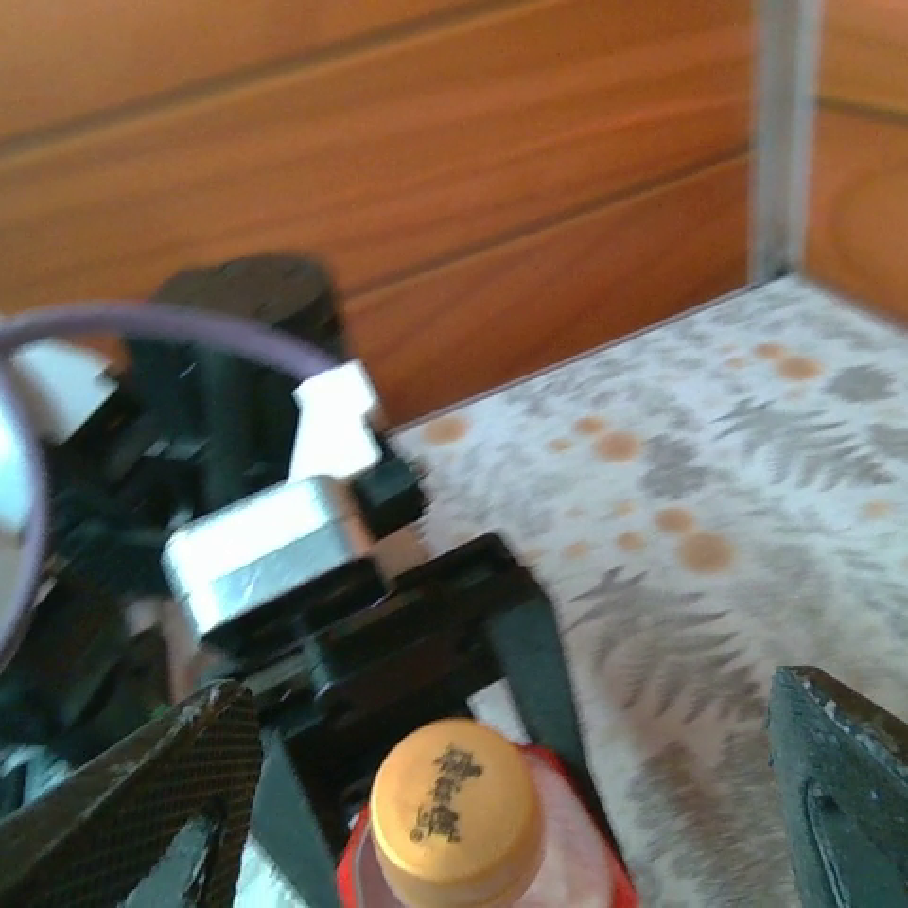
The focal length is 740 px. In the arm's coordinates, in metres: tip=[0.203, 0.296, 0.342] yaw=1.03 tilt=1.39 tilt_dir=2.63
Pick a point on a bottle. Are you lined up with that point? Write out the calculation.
Bottle: pixel (477, 821)
Spot straight below the gripper: (554, 854)
Offset right in the image ~ -0.012 m
Offset up in the image ~ 0.004 m
Image right, in the arm's axes = (cos(yaw), sin(yaw)) = (cos(1.03), sin(1.03)) = (0.515, 0.857)
Image up, in the arm's axes = (-sin(yaw), cos(yaw)) = (-0.857, 0.515)
Move = offset right * image right + offset up * image up = -0.012 * (0.515, 0.857) + 0.004 * (-0.857, 0.515) = (-0.010, -0.008) m
New position = tip + move = (0.203, 0.296) + (-0.010, -0.008) = (0.193, 0.288) m
Distance to move = sqrt((-0.010)**2 + (-0.008)**2) = 0.013 m
Lined up (within 0.02 m)? 0.013 < 0.02, so yes
